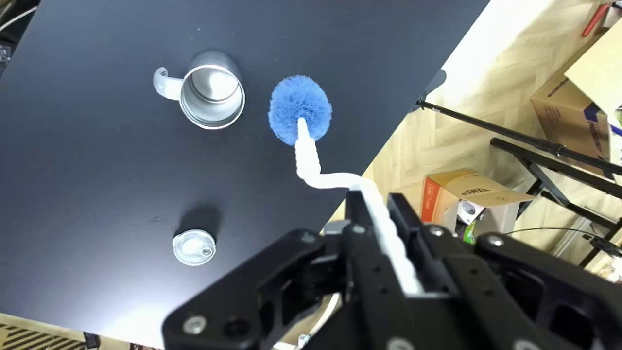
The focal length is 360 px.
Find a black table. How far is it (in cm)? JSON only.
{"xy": [107, 160], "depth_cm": 67.8}
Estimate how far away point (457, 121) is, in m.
1.85
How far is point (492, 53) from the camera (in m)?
1.75
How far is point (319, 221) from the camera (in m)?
0.90
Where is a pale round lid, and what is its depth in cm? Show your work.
Position in the image: (190, 247)
Edge pixels: (173, 251), (215, 244)
Size in pixels = √((215 - 173)² + (251 - 244)²) = 43 px
Physical size ≈ 9.2 cm
Distance = focal length · physical size / size in pixels = 360 · 9.2 / 43 = 77.0 cm
